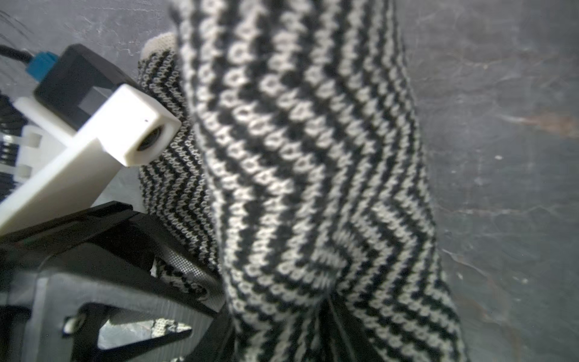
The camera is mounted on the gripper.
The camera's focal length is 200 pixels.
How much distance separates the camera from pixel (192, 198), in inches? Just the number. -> 5.8
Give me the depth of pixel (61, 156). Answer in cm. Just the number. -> 9.1
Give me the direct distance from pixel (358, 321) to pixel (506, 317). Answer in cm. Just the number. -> 9.8
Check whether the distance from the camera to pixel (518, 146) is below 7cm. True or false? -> false
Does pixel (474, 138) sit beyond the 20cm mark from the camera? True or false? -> false
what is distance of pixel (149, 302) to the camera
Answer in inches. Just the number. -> 3.8
